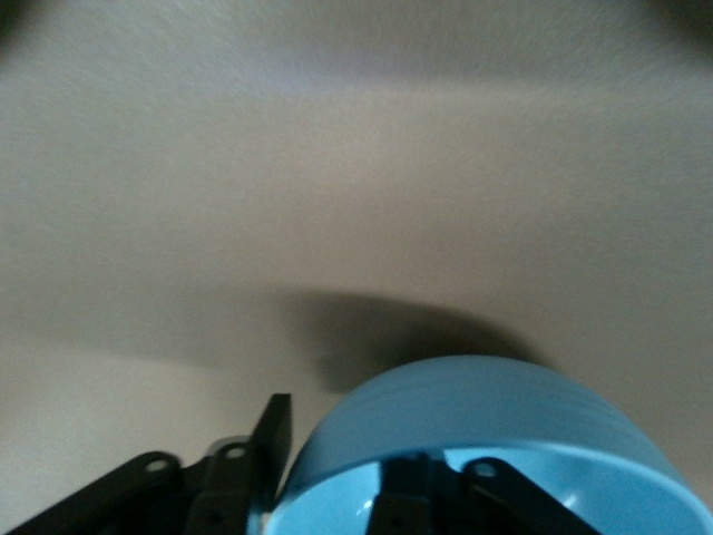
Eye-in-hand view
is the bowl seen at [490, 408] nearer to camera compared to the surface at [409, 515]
no
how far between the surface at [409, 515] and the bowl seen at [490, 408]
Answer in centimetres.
3.5 cm
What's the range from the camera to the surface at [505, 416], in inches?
4.2 in
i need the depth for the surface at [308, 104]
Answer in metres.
0.120 m
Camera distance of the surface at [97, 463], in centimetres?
23.7 cm
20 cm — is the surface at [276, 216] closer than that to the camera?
yes
